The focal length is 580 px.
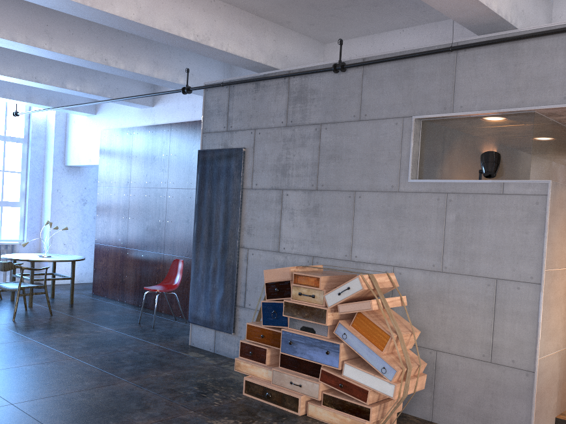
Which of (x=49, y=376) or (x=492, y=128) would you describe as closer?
(x=492, y=128)

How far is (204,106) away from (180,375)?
3350 millimetres

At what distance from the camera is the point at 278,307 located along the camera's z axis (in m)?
5.41

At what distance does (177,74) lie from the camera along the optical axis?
8033 millimetres

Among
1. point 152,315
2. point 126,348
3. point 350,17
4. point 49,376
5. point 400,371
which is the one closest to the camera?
point 400,371

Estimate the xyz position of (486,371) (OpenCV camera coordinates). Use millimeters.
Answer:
(1683, 1324, 4660)

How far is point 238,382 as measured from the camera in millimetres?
5900

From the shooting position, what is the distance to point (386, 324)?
4.70 meters

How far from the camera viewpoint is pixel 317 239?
19.7ft

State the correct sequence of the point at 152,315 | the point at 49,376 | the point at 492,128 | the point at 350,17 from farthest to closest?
the point at 152,315
the point at 350,17
the point at 49,376
the point at 492,128

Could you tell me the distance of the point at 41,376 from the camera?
5760 millimetres

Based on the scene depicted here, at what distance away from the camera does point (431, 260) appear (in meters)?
5.07

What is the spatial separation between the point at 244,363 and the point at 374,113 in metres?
2.74

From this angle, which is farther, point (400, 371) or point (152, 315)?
point (152, 315)

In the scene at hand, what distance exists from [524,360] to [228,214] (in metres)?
3.77

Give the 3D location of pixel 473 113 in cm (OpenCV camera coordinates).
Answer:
(162, -83, 486)

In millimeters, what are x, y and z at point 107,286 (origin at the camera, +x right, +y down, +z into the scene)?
(-3261, 1385, 10842)

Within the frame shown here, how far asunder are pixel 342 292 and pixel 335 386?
2.66 ft

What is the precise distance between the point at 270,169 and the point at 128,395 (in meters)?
2.79

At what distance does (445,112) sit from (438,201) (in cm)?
79

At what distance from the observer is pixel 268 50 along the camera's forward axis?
6721mm

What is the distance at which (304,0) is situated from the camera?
19.7ft
